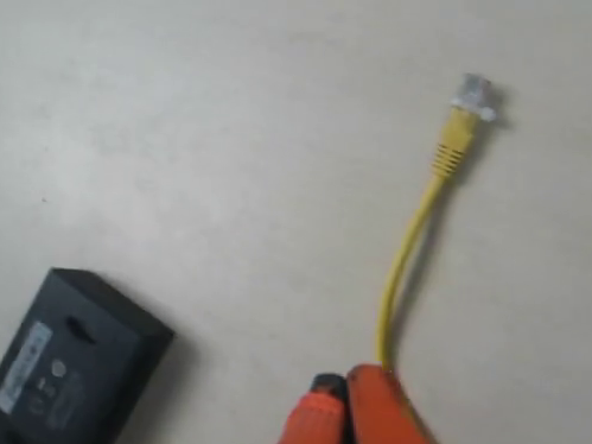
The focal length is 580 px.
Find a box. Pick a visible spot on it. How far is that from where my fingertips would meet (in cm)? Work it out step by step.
Where the fingertips would meet: at (349, 424), depth ≈ 12.0 cm
Box: at (63, 382), depth ≈ 24.0 cm
Ahead = object depth − fingertip depth = 24.0 − 12.0 = 12.0 cm
Right of the fingertips ≈ -11.5 cm
Down from the fingertips ≈ 1.6 cm
Total distance = √(ahead² + right² + down²) = √(12.0² + (-11.5)² + 1.6²) = 16.7 cm
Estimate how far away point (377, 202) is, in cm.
23.7
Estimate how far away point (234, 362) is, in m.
0.247
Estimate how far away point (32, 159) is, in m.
0.284
